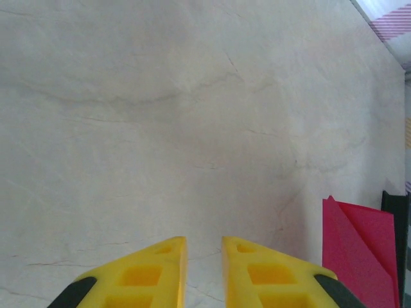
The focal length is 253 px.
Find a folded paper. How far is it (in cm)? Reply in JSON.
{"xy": [360, 250], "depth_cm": 24.9}
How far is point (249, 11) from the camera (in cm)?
29.0
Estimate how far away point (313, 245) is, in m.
0.34
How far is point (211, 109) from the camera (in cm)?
24.6
